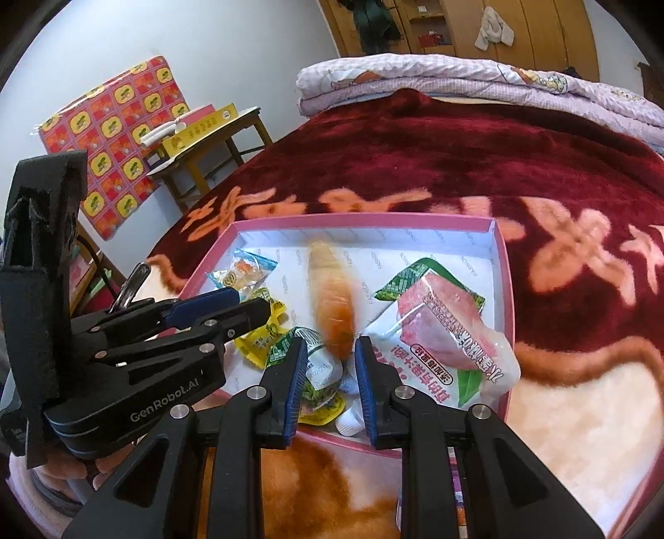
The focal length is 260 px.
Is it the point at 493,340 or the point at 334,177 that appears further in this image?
the point at 334,177

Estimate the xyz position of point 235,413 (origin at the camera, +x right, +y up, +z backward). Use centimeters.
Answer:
(-3.0, -4.2, -6.6)

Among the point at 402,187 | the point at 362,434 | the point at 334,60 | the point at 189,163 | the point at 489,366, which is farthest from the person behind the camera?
the point at 189,163

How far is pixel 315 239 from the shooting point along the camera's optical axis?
0.26 m

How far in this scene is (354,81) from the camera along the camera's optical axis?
763 mm

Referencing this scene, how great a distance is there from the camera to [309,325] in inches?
7.76

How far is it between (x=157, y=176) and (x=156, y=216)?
228 millimetres

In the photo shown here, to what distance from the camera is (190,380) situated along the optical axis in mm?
81

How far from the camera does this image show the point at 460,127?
0.39m

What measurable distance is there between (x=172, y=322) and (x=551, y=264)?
29.6 cm

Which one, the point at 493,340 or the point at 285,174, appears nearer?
the point at 493,340

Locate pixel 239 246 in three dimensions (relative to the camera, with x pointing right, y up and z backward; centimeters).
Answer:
(-11.5, 3.8, -29.6)

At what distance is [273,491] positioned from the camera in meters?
0.12

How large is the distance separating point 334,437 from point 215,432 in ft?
0.26

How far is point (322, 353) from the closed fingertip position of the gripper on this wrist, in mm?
11

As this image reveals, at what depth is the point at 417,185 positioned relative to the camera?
0.28m

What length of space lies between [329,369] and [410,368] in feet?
0.14

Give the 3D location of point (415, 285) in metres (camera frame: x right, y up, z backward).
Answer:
(0.039, -0.003, -0.116)

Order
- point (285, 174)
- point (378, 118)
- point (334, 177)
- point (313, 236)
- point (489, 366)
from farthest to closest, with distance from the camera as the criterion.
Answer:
1. point (378, 118)
2. point (285, 174)
3. point (334, 177)
4. point (313, 236)
5. point (489, 366)

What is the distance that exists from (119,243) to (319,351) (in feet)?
4.55

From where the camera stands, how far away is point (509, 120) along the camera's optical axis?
0.39 m

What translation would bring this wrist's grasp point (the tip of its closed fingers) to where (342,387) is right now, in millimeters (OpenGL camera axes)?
(4, -27, -9)

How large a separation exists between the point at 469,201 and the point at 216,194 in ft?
1.55

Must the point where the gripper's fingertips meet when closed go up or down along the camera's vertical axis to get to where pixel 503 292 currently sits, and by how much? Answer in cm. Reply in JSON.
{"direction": "up", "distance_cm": 2.7}

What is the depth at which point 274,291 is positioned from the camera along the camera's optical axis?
235 mm

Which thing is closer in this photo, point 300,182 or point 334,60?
point 300,182

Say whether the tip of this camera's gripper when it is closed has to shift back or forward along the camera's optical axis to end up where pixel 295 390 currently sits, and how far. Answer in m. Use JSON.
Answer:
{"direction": "back", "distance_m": 0.043}
